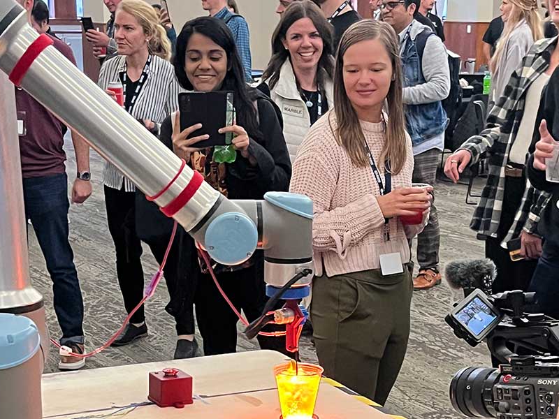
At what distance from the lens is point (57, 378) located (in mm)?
1797

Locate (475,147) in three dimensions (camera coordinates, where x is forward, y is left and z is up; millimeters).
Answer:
(3181, -733, 231)

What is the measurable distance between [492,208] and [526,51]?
1.33 metres

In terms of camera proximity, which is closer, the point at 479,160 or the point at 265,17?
the point at 479,160

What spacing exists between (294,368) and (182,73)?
178 centimetres

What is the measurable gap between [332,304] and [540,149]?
2.60ft

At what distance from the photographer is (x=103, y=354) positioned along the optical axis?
12.9 feet

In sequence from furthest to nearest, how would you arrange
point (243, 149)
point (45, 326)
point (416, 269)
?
point (416, 269) → point (243, 149) → point (45, 326)

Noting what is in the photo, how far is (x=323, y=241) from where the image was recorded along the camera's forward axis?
241 cm

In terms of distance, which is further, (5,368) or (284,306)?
(284,306)

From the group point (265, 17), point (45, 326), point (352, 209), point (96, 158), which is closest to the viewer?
point (45, 326)

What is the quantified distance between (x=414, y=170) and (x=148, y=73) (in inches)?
68.6

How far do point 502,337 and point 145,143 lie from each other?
110cm

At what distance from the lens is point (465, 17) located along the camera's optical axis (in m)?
12.9

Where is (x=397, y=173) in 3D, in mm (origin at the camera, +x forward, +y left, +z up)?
(2501, -348, 106)

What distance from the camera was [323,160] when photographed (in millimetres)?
2404

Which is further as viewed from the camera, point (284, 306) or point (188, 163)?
point (188, 163)

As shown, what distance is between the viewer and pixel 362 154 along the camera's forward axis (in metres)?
2.44

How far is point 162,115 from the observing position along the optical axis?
374 cm

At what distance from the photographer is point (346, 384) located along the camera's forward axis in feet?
7.97

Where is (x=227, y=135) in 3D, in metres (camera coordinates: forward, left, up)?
(2.87, 0.18, 0.25)

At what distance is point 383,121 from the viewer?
8.35 ft

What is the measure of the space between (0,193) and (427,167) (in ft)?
13.4
